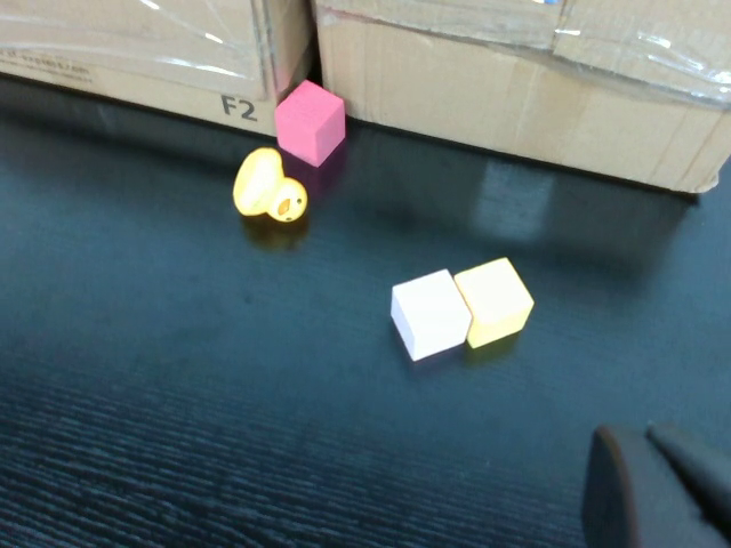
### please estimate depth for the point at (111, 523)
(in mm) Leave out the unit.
373

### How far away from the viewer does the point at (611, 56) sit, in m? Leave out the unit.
0.40

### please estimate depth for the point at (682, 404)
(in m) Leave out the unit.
0.42

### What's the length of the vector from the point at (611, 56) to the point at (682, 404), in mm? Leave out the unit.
208

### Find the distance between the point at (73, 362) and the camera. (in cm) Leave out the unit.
42

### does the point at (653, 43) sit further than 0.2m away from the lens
Yep

